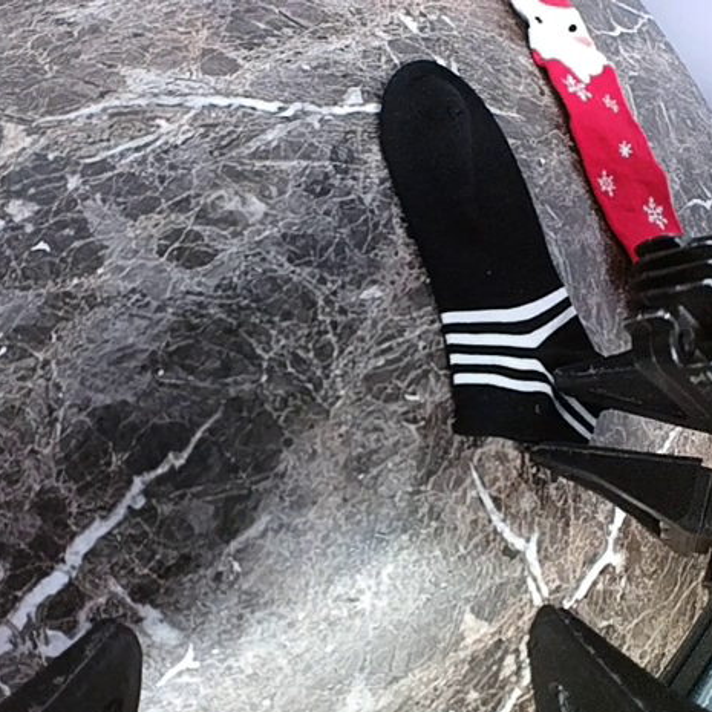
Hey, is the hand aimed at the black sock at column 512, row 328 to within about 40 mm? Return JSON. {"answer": false}
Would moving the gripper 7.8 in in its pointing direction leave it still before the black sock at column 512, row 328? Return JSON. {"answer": false}
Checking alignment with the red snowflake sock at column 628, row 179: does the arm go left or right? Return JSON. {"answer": "right"}
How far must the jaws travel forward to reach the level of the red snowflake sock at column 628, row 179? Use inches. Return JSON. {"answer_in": 8.9}
